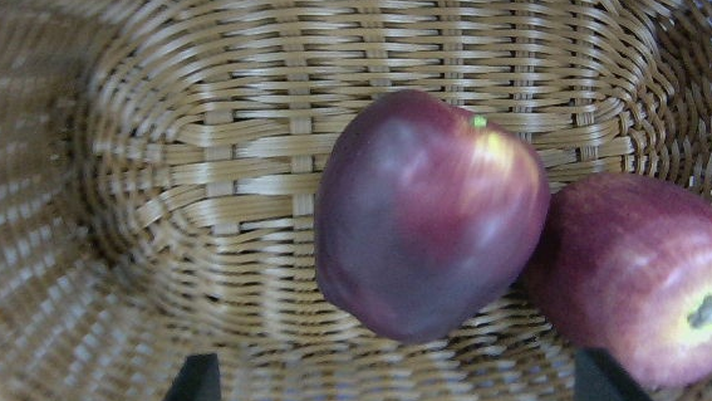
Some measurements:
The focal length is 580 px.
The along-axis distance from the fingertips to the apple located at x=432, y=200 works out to 2.1 centimeters.
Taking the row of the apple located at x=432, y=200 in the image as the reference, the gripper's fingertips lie below it.
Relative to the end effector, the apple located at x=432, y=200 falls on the right.
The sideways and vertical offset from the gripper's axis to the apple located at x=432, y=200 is 1.3 centimeters right and 4.1 centimeters up.
